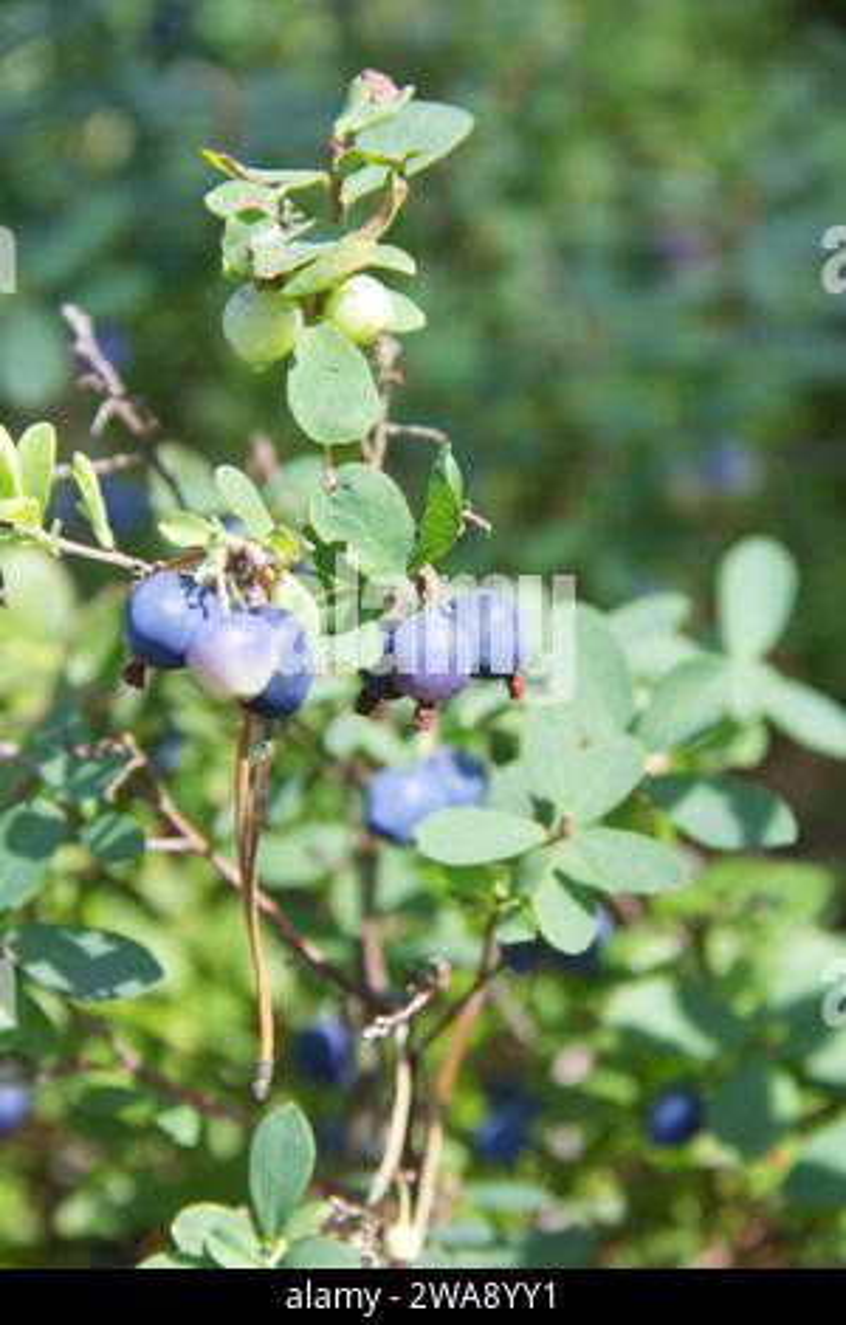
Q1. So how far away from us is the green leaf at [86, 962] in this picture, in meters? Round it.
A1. I'd say 0.37 meters.

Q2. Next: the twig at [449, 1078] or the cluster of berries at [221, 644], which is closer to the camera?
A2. Looks like the cluster of berries.

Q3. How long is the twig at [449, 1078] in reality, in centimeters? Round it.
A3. Looks like 5 centimeters.

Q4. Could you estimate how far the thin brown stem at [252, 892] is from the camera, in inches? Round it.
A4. Approximately 13 inches.

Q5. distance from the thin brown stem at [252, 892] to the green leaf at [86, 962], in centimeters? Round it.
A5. 4 centimeters or so.

